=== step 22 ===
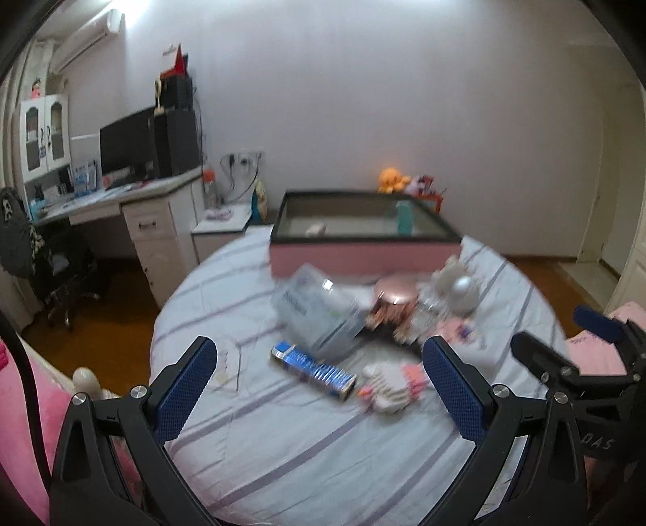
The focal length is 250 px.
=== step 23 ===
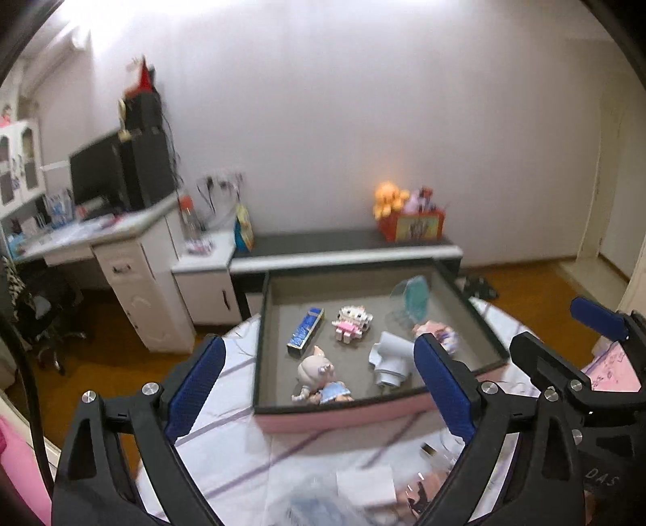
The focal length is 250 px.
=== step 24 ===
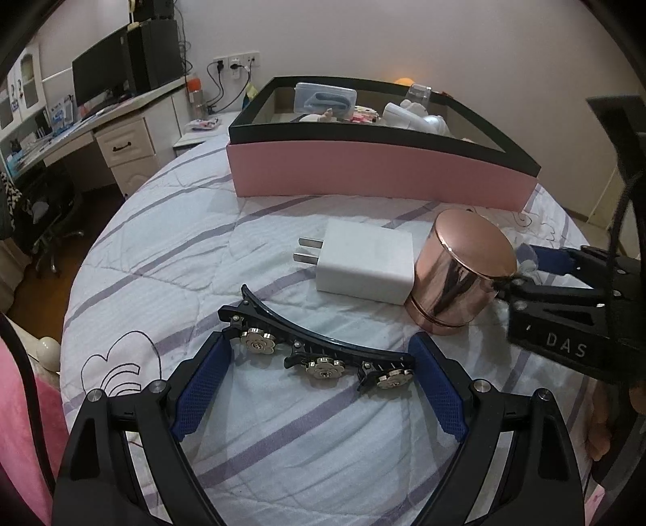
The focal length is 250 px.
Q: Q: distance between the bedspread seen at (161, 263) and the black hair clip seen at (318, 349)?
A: It's about 4.3 inches.
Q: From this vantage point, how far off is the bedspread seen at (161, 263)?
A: Looks like 5.3 inches.
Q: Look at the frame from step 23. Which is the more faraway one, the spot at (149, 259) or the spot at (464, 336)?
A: Looks like the spot at (149, 259).
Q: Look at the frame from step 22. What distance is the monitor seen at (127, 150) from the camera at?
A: Estimated at 42.5 inches.
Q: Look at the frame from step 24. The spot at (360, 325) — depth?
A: I'd estimate 4.5 inches.
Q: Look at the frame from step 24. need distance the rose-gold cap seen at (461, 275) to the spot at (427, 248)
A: Around 0.9 inches, point to point.
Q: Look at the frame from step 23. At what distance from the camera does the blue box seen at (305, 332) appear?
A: It's about 12.2 inches away.
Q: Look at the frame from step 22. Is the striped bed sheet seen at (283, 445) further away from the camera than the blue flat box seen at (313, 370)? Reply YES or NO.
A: NO.
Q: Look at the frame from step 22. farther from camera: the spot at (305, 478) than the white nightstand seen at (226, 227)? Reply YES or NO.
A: NO.
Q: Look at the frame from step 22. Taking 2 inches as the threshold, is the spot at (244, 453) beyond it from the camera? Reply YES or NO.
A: YES.
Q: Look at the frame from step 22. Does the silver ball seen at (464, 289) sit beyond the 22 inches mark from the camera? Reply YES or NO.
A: NO.
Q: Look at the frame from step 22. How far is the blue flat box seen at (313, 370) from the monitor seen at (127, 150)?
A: Around 65.9 inches.
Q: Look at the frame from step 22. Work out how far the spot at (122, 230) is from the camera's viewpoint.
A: Around 61.0 inches.
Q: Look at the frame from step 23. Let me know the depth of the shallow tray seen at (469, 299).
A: 11.4 inches or so.
